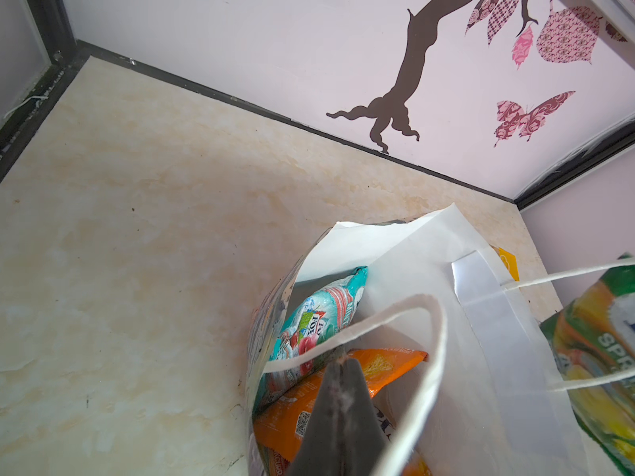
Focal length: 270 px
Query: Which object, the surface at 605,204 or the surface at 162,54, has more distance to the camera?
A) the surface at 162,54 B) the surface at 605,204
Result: B)
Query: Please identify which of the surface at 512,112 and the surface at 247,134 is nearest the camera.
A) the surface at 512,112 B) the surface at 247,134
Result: B)
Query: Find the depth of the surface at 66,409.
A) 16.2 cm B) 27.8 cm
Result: B)
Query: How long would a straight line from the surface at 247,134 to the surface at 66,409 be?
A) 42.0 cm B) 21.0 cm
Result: A)
